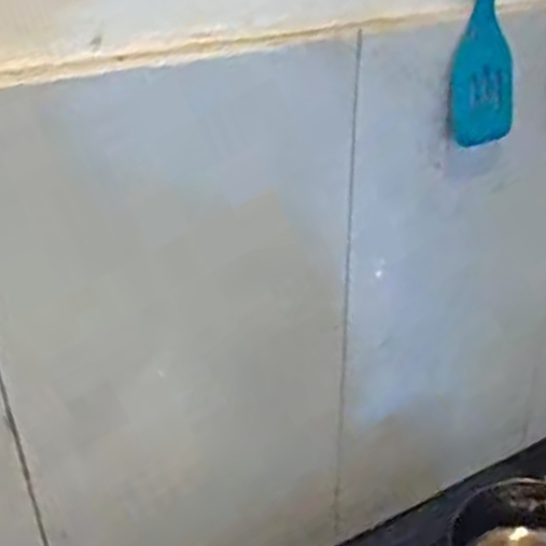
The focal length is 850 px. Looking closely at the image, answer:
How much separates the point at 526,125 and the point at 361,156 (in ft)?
0.63

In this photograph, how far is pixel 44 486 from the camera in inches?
27.85

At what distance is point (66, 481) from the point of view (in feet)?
2.36

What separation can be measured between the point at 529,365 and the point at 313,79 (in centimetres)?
54.5

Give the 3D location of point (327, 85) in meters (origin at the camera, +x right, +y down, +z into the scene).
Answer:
(0.045, -0.142, 0.677)

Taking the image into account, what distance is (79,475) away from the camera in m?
0.73

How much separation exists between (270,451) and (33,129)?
0.41 m

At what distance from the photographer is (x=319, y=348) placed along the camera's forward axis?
81.9 cm

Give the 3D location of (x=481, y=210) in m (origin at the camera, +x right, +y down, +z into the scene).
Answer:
(0.210, -0.063, 0.845)

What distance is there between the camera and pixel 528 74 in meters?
0.79

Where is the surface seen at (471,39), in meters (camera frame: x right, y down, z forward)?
(0.164, -0.190, 0.708)

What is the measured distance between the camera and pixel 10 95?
1.825 ft

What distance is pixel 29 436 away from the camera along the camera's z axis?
26.73 inches

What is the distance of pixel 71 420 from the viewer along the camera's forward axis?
2.270 feet

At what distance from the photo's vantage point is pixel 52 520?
0.73 metres
